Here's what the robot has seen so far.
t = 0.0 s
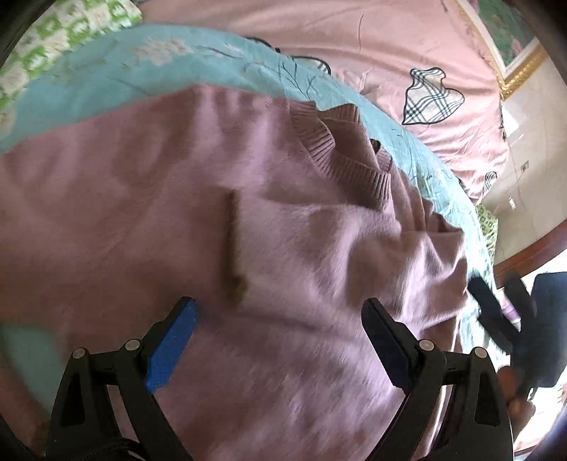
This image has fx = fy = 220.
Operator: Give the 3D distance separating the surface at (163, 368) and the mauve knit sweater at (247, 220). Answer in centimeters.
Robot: Looks like 11 cm.
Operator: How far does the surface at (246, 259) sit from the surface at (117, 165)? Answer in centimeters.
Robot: Estimated: 13 cm.
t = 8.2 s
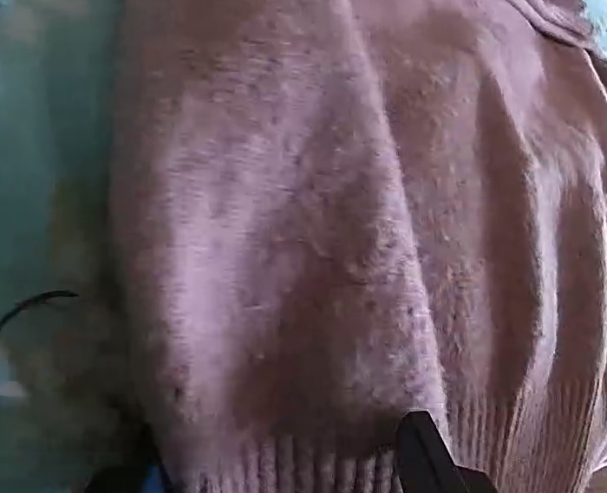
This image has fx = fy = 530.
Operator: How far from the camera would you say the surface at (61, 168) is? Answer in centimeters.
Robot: 12 cm.
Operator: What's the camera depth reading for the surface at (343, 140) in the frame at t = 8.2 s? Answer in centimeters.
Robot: That's 14 cm.
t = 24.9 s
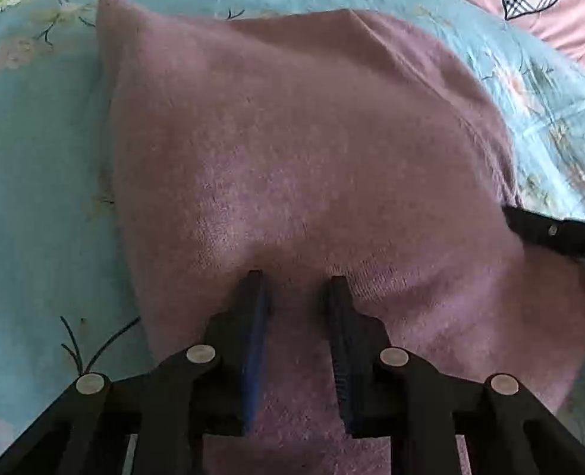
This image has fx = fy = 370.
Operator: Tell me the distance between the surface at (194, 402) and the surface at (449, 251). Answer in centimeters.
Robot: Looks like 11 cm.
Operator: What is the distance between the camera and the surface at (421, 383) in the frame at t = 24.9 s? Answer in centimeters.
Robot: Somewhere near 7 cm.
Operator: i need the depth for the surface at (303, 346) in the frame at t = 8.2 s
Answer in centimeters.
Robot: 12 cm or so.
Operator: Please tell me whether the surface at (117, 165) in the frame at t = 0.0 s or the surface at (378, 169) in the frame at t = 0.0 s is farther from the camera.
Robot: The surface at (378, 169) in the frame at t = 0.0 s is deeper.
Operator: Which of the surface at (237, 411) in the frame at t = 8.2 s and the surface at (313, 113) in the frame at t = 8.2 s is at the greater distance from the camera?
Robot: It's the surface at (313, 113) in the frame at t = 8.2 s.
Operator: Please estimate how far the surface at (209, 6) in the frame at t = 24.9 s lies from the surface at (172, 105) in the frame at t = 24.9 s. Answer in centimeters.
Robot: Straight line: 22 cm.
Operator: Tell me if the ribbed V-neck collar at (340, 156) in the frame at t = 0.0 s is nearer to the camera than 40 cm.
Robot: Yes
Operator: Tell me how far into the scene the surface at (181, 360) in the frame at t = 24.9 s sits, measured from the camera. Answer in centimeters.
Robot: It's 8 cm away.
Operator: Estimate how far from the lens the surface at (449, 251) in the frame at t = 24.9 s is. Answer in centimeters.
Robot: 14 cm.
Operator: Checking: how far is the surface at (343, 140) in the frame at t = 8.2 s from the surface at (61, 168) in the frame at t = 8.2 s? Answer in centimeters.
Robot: Around 7 cm, point to point.
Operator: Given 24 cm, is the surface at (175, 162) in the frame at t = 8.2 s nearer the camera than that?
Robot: Yes
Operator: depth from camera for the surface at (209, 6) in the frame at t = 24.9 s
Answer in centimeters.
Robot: Maybe 28 cm.
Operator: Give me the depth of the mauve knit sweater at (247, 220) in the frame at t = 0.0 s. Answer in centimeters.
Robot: About 15 cm.
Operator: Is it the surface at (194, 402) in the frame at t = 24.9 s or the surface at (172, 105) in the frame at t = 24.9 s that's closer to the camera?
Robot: The surface at (194, 402) in the frame at t = 24.9 s is closer to the camera.
